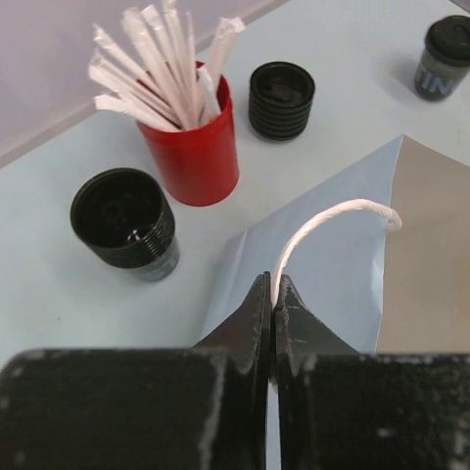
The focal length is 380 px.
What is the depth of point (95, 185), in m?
0.378
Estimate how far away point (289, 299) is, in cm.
11.3
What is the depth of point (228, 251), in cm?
48.6
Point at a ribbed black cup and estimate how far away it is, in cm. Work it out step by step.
Position in the image: (281, 85)
Opposite edges: (279, 139), (283, 61)
Apparent size = √((283 − 279)² + (139 − 61)²) = 78 px
Actual size ≈ 10.7 cm
Distance from the camera = focal length × actual size ÷ apparent size = 380 × 10.7 ÷ 78 = 52.1 cm
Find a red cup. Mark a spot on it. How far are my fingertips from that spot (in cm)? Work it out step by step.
Where the fingertips would meet: pixel (272, 283), depth ≈ 14.9 cm
Red cup: pixel (197, 159), depth ≈ 42.6 cm
Ahead = object depth − fingertip depth = 42.6 − 14.9 = 27.7 cm
Right of the fingertips ≈ -8.8 cm
Down from the fingertips ≈ -10.6 cm
Straight-line distance = √(ahead² + right² + down²) = √(27.7² + (-8.8)² + (-10.6)²) = 30.9 cm
